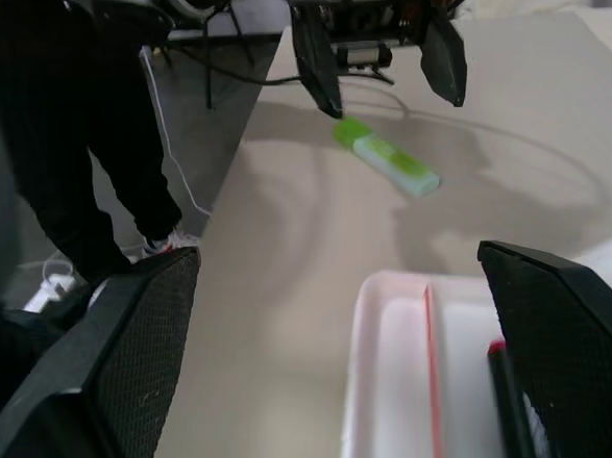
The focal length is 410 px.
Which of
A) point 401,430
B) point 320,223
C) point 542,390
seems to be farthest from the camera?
point 320,223

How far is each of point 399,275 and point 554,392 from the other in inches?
7.11

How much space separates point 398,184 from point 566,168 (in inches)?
5.42

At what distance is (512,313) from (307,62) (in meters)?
0.166

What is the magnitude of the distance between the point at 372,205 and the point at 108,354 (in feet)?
0.897

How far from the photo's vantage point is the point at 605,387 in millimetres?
61

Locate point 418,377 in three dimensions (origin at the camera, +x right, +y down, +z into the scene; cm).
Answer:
(6.0, 7.9, 21.9)

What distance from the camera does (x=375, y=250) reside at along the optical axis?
286 mm

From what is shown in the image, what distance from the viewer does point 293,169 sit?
0.358 metres

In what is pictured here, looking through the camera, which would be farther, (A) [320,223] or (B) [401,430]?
(A) [320,223]

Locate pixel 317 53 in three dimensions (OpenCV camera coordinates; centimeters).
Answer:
(0.6, -9.0, 20.9)

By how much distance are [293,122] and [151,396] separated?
14.23 inches

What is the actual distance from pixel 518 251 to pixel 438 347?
15.6 cm

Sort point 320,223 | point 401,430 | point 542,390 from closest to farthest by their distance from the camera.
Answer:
1. point 542,390
2. point 401,430
3. point 320,223

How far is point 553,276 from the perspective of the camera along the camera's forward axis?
73 millimetres

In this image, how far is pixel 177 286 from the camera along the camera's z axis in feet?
0.286

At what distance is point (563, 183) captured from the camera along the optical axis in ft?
1.036

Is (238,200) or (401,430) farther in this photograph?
(238,200)

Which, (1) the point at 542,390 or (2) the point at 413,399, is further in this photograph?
(2) the point at 413,399

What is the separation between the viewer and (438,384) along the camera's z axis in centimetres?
21.4

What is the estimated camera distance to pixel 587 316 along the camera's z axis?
0.065 m

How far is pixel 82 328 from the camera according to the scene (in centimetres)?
6.3

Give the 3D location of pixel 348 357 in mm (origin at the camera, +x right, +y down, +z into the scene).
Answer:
(24, 73, 233)
